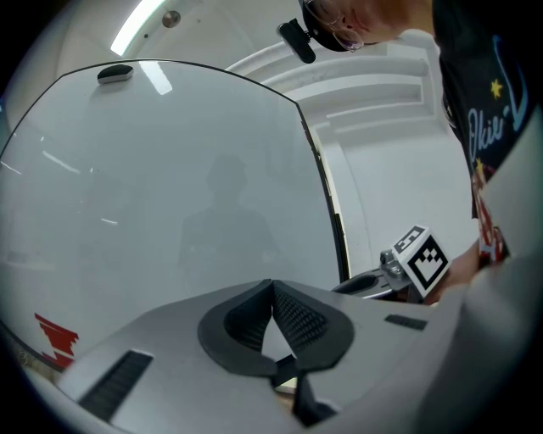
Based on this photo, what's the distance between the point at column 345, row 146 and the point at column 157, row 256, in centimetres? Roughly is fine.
Roughly 94 cm in a straight line.

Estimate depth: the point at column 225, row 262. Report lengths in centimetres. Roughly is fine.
Its depth is about 19 cm.

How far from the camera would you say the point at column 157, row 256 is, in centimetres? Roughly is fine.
It's about 14 cm away.

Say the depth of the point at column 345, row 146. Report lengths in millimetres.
Maybe 661 mm.

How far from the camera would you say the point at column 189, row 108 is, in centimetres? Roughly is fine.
Roughly 22 cm from the viewpoint.

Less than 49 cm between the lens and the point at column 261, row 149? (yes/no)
Yes.

